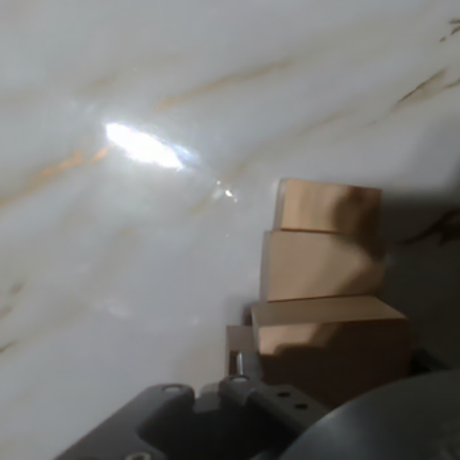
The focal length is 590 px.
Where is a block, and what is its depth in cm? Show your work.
Position in the image: (319, 264)
Edges: (262, 266), (384, 266)
Span in the image = 384 - 262 = 122 px
Physical span: about 6.0 cm
Distance = focal length * physical span / span in the image = 590 * 6.0 / 122 = 29.0 cm
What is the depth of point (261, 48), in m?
0.340
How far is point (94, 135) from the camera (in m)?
0.344
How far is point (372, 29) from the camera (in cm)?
34.0
